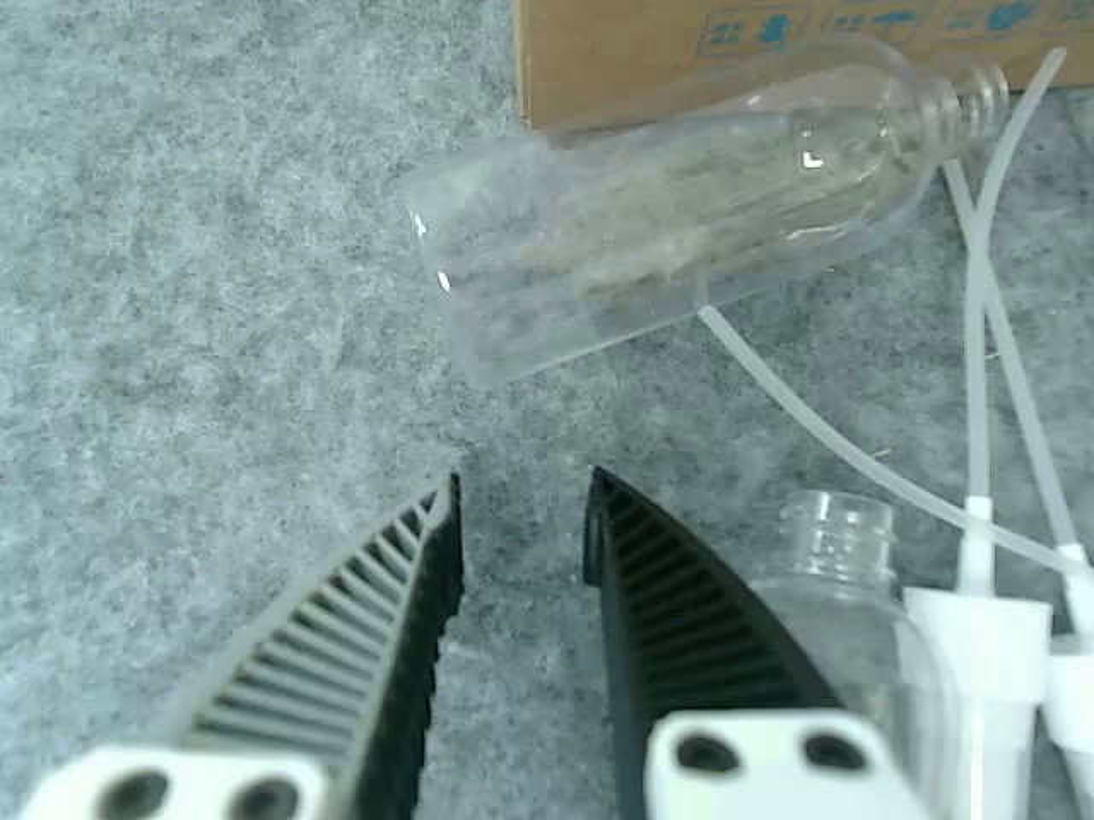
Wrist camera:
Check whether the bottle at [575, 238] measures more than 0.03 metres from side to side.
yep

From where this photo was taken, how far away is the white cap at [988, 639] in meters? A rough figure will do.
0.14

I'm curious how long the bottle at [575, 238] is. Report lengths in meters. A rough figure will do.
0.13

